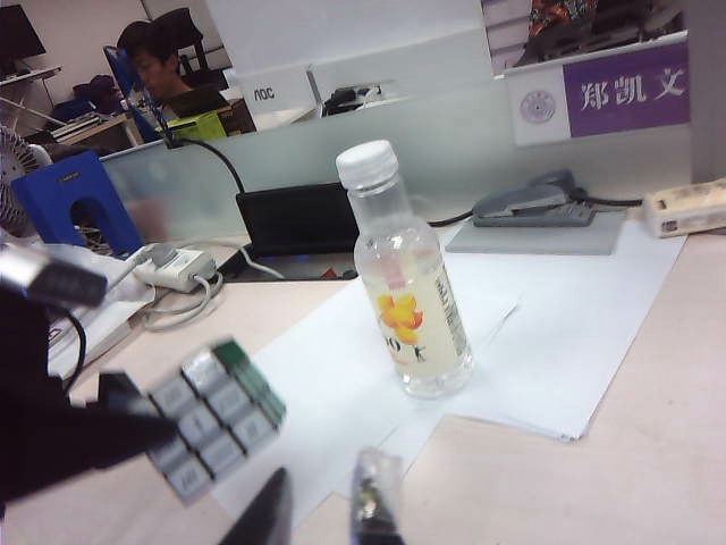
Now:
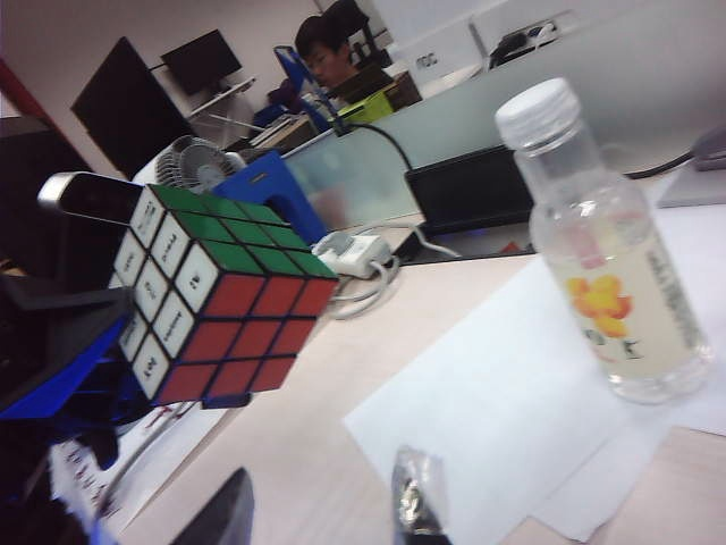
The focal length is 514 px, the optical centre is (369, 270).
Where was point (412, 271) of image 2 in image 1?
[236, 288]
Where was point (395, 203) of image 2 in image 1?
[221, 222]
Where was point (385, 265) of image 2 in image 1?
[209, 280]
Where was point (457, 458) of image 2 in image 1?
[274, 451]
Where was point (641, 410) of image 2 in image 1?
[423, 404]
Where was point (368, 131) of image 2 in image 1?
[202, 148]
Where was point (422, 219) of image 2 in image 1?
[248, 240]
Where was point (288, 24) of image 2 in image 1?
[108, 18]
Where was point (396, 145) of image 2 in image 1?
[230, 167]
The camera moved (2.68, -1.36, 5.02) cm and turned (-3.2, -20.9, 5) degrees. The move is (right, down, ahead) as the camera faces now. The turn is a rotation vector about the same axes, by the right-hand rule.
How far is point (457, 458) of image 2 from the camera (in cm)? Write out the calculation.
In image 1: (274, 451)
Lens distortion: small
Corrected for the turn = (274, 451) rotated by (3.2, 20.9, -5) degrees = (478, 419)
Shift in y = 419 - 458 = -39 px
Pixels from centre = 419 - 270 = 149 px
Depth = (focal length × move down - pixels from centre × move ahead) / shift = (514 × (-1.36) - 149 × 5.02) / (-39) = (-699.04 - 747.98) / (-39) = -1447.02 / (-39) = 37.1 cm
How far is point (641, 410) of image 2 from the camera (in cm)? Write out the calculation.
In image 1: (423, 404)
Lens distortion: small
Corrected for the turn = (423, 404) rotated by (3.2, 20.9, -5) degrees = (639, 373)
Shift in y = 373 - 410 = -37 px
Pixels from centre = 373 - 270 = 103 px
Depth = (focal length × move down - pixels from centre × move ahead) / shift = (514 × (-1.36) - 103 × 5.02) / (-37) = (-699.04 - 517.06) / (-37) = -1216.1 / (-37) = 32.9 cm
